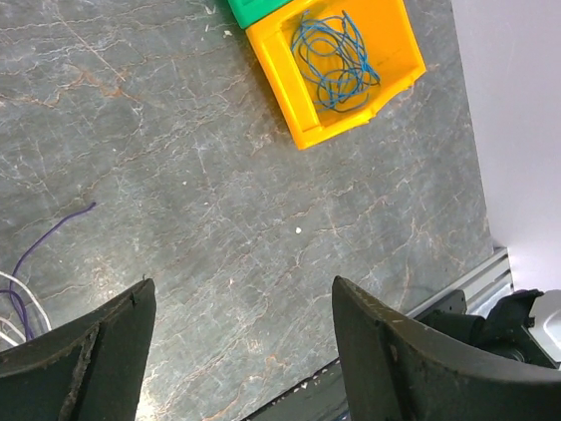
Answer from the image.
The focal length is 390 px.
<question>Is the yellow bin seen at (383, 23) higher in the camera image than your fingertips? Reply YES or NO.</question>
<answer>YES</answer>
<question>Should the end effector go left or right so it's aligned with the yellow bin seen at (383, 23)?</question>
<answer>right</answer>
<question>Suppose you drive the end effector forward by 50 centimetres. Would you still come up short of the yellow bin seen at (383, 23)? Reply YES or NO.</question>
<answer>NO</answer>
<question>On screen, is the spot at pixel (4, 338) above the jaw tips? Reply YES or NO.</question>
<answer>NO</answer>
